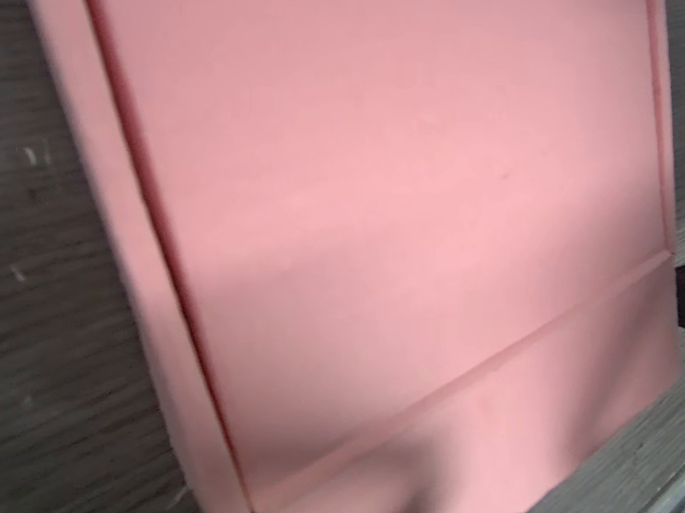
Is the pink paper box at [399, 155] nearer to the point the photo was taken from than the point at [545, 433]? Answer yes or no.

yes

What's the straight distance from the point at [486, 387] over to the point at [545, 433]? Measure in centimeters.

2.7 cm

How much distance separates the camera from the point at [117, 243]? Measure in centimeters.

7.4 cm

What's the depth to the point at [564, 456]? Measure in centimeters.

12.9 cm

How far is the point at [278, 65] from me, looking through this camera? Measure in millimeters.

83 mm

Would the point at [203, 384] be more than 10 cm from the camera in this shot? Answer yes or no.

no

